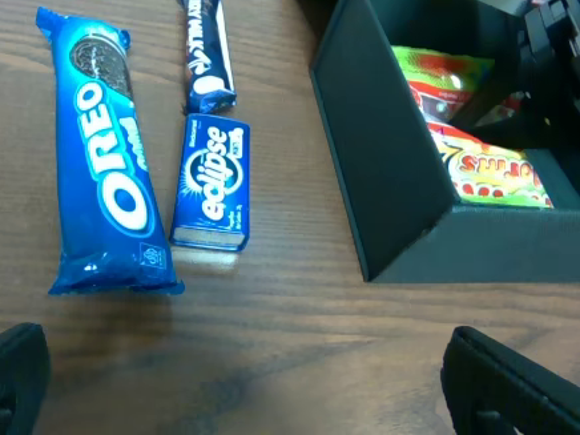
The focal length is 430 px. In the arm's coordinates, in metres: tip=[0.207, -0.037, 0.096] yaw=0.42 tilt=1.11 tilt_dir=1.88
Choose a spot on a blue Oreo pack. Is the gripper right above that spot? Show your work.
Blue Oreo pack: pixel (116, 254)
Spot straight below the gripper: (182, 428)
Error right in the picture ≈ -0.037 m
Error up in the picture ≈ 0.058 m
Picture right, in the arm's axes = (cos(yaw), sin(yaw)) = (cos(0.42), sin(0.42)) = (0.913, 0.408)
Picture up, in the arm's axes = (-sin(yaw), cos(yaw)) = (-0.408, 0.913)
Move = error right × picture right + error up × picture up = -0.037 × (0.913, 0.408) + 0.058 × (-0.408, 0.913) = (-0.057, 0.038) m
Target = tip + move = (0.207, -0.037) + (-0.057, 0.038) = (0.150, 0.001) m
Distance to move = √((-0.057)² + 0.038²) = 0.069 m
Lined up (within 0.02 m)? 0.069 ≥ 0.02, so no
